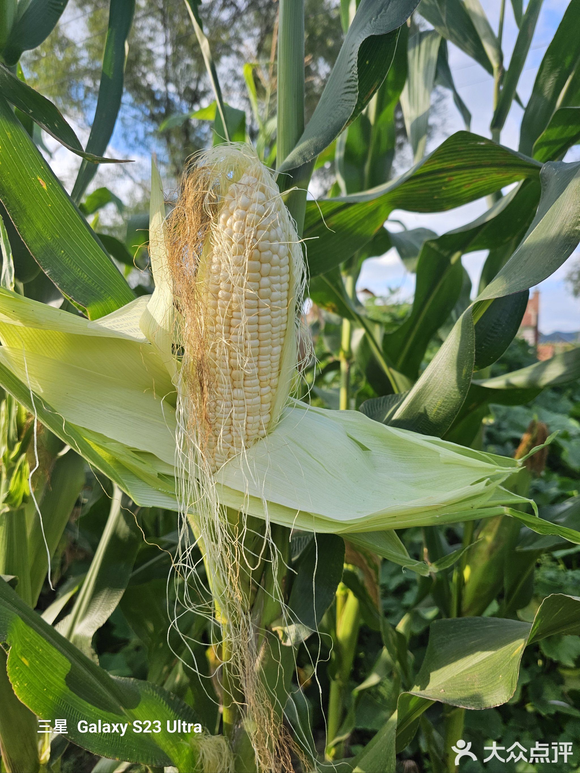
Which of these is closer to the viewer: the surface at (72, 238) or the broad green leaf at (412, 194)?
Closer: the surface at (72, 238)
Range to the surface at (217, 418) (centimetres)?
Looks like 49.6 centimetres.
Which sits further from the lens, the surface at (40, 235) or the surface at (107, 571)?
The surface at (107, 571) is the more distant one.
how far the surface at (217, 418) from the broad green leaf at (412, 194)
I need it in centimetres.
I get 33.8 centimetres.
If you measured straight from the surface at (40, 235) to the surface at (107, 571) with a ruler, what would you get (centimetres)?
38.3 centimetres or so.
